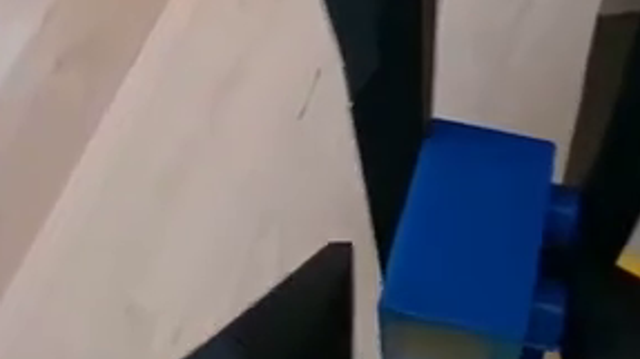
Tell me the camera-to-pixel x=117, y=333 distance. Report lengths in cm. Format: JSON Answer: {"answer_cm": 25.6}
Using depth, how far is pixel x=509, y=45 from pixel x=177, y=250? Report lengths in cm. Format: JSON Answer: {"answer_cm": 14.3}
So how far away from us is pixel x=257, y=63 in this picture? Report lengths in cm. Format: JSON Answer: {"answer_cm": 28.3}
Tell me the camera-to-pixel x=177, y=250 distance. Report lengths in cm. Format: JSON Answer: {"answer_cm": 26.2}
